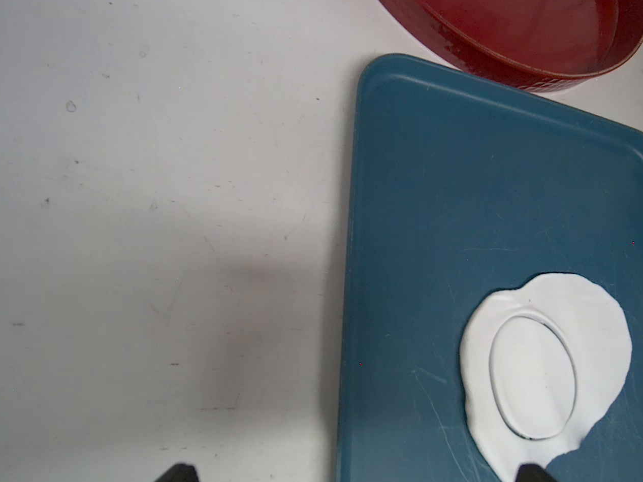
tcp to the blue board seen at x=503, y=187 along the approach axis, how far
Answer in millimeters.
171 millimeters in the pointing direction.

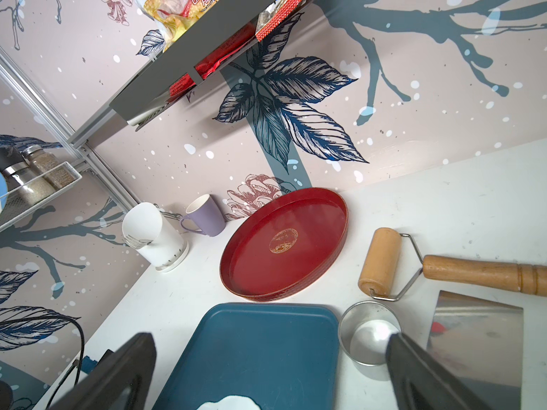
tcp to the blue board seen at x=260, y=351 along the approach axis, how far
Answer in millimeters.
161 millimeters in the pointing direction.

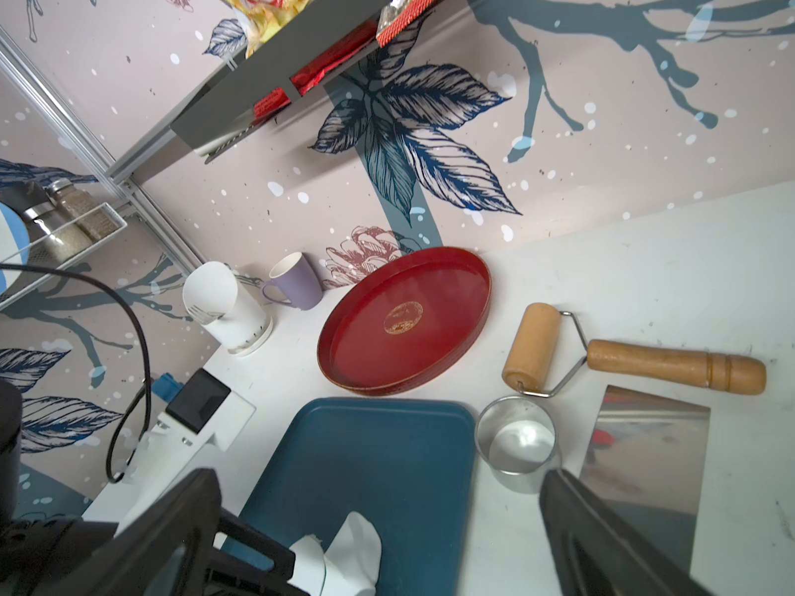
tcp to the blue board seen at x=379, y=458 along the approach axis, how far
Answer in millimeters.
196 millimeters in the pointing direction.

